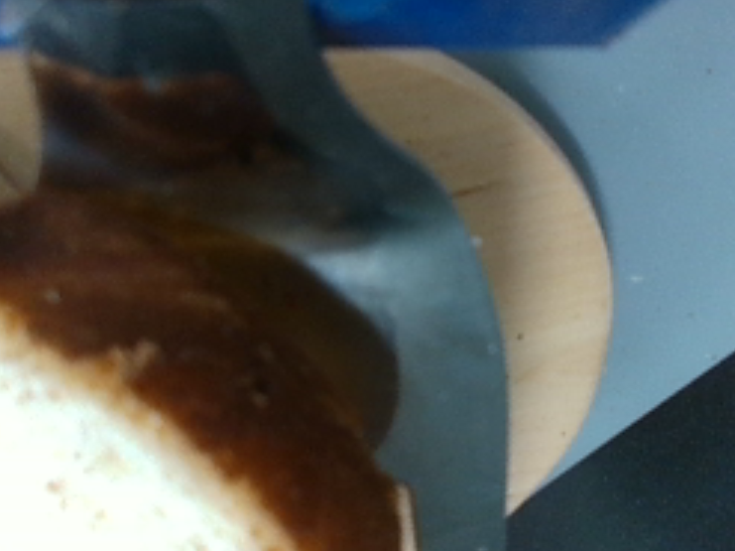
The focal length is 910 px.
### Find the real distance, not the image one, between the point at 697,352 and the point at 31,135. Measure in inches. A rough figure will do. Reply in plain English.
I'd say 5 in.

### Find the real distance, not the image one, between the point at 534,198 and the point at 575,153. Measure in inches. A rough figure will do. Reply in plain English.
I'd say 1 in.

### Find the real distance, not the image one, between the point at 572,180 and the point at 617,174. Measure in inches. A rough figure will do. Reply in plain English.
I'd say 1 in.

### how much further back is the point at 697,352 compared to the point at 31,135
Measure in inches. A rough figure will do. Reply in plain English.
My estimate is 2 in.

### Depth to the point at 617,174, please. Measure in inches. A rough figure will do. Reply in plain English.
The camera is 6 in from the point at 617,174.

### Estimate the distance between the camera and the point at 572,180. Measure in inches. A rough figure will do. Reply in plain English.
It's roughly 5 in from the lens.

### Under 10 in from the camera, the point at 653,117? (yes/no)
Yes

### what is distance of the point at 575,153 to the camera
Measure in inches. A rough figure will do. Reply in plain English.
Close to 6 in.

